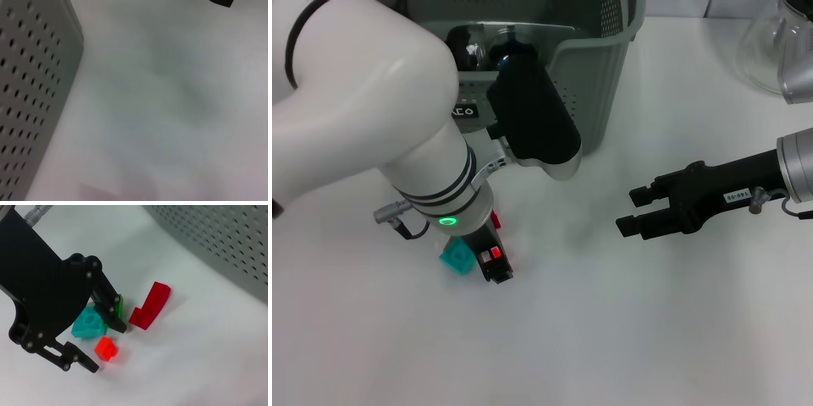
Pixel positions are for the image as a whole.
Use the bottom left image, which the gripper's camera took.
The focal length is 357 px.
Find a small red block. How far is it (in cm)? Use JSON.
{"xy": [106, 348], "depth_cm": 31.3}
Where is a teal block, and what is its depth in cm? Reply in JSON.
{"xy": [89, 323], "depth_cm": 34.0}
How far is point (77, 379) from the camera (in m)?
0.322
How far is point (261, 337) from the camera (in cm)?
27.9
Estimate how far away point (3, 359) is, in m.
0.376
